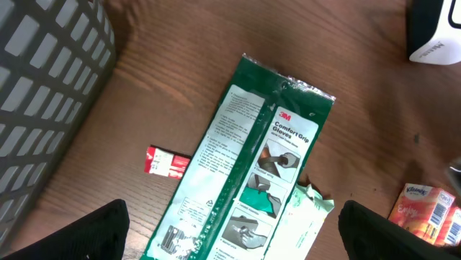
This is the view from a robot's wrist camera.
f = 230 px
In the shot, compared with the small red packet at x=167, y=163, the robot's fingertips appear lower.
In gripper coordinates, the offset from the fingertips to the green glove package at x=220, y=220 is 0.01 metres left, 0.15 metres down and 0.14 metres forward.
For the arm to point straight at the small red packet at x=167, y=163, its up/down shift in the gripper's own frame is 0.10 metres down.
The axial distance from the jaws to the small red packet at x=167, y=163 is 0.18 metres.
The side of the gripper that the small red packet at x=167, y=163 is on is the left.
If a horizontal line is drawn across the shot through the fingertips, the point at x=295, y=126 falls above it.
